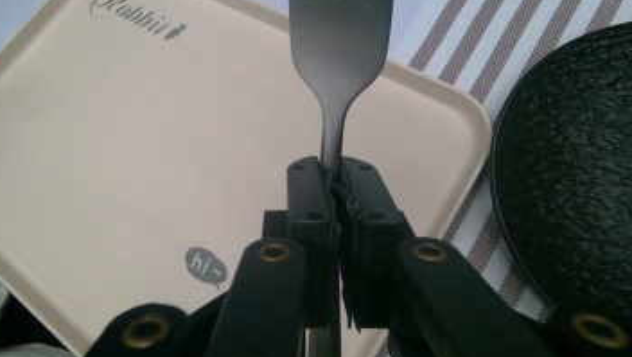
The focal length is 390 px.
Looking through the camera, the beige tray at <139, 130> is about 29 cm away.
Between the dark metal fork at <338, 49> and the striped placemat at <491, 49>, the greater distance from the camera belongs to the striped placemat.
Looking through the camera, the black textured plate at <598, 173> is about 23 cm away.
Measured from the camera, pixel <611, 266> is 21 cm away.
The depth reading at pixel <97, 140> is 29 cm.
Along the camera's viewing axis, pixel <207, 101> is 29 cm out.
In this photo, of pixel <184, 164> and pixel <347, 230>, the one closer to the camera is pixel <347, 230>.
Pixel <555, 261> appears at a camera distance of 21 cm.
